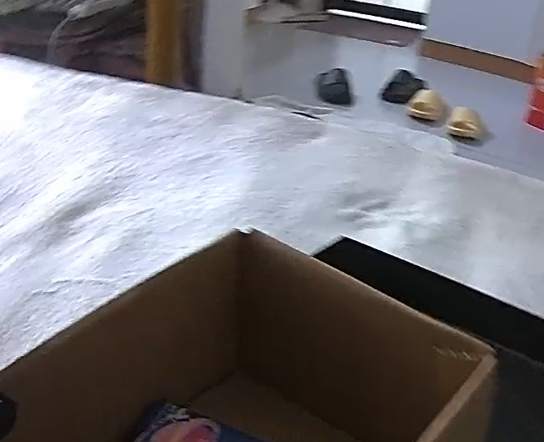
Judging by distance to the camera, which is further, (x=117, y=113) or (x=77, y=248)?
(x=117, y=113)

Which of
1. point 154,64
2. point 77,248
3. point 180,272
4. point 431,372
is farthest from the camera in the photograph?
point 154,64

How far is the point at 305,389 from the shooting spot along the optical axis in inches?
12.83

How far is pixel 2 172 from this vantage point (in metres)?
0.639

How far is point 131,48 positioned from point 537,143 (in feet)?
4.238

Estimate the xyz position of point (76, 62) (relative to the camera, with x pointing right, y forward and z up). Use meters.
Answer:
(-0.489, 1.435, 0.389)

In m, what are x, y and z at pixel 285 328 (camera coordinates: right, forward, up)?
(0.007, 0.324, -0.056)

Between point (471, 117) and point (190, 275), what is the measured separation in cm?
174.4

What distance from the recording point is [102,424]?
282 millimetres

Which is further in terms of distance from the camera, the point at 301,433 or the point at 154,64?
the point at 154,64

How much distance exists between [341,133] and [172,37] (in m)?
0.685

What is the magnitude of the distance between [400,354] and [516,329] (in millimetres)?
146

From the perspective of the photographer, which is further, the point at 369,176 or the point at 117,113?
the point at 117,113

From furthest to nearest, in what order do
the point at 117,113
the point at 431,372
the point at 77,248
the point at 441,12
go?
1. the point at 441,12
2. the point at 117,113
3. the point at 77,248
4. the point at 431,372

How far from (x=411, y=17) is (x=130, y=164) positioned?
2.732 m

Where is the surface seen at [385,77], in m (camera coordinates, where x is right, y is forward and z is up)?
(0.418, 2.354, 0.562)

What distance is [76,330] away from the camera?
255 mm

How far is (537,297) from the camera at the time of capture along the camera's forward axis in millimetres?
459

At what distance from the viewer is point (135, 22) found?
5.034 feet

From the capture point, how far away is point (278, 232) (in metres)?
0.534

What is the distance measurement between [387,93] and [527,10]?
0.823 meters

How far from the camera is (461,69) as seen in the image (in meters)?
2.516

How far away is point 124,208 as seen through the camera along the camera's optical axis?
56.8 cm
